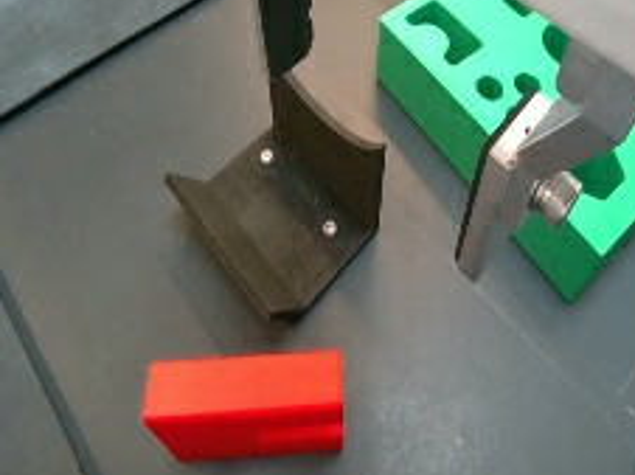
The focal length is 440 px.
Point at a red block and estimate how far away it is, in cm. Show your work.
Pixel: (243, 406)
Edges: (144, 413), (340, 399)
Size in the image = √((340 − 144)² + (413 − 399)²) = 196 px
Real size ≈ 9.8 cm
Depth = focal length × real size / size in the image = 440 × 9.8 / 196 = 22.0 cm
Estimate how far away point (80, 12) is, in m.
0.408
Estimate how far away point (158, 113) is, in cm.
39.5
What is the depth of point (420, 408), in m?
0.284
